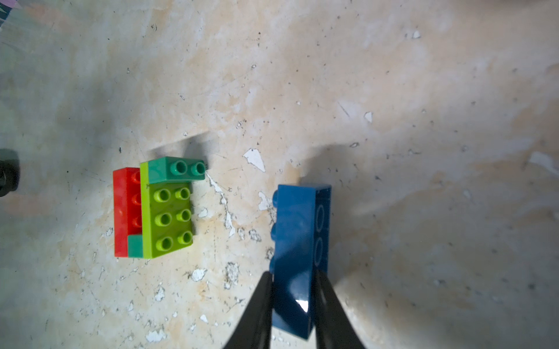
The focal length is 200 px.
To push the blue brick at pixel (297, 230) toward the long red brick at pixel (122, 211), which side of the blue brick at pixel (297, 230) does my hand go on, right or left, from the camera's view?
Right.
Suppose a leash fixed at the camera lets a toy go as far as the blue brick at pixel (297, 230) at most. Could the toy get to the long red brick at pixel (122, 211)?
No.
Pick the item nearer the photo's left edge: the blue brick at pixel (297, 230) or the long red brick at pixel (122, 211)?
The long red brick.
